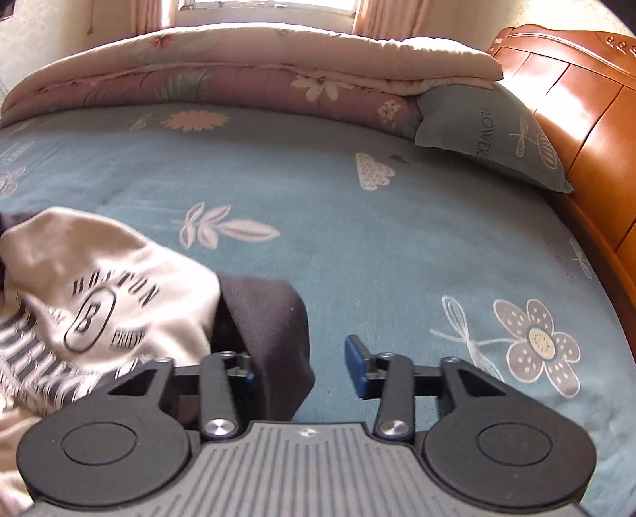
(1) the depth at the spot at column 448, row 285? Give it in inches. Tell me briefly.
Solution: The camera is 12.1 inches from the spot at column 448, row 285.
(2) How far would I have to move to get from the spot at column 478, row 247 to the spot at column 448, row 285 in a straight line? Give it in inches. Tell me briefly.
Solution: approx 4.7 inches
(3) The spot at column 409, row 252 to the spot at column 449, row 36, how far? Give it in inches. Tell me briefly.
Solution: About 90.0 inches apart.
